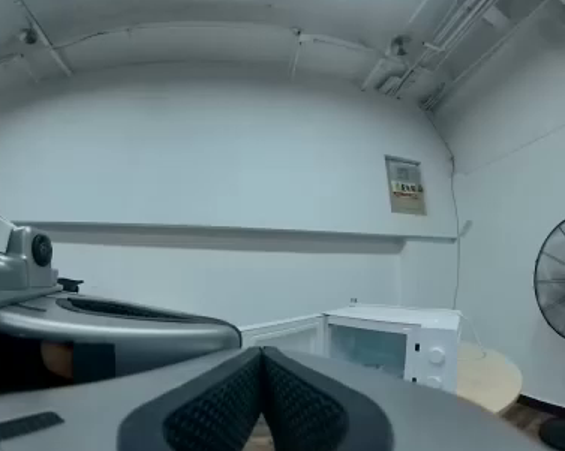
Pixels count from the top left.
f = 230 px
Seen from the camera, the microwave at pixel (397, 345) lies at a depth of 30.3 inches.
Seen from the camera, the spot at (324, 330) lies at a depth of 30.0 inches.
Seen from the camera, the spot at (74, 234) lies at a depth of 55.9 inches.
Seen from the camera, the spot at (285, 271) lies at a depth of 68.4 inches.
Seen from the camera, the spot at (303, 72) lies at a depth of 79.8 inches.
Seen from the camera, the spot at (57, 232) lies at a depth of 54.5 inches.
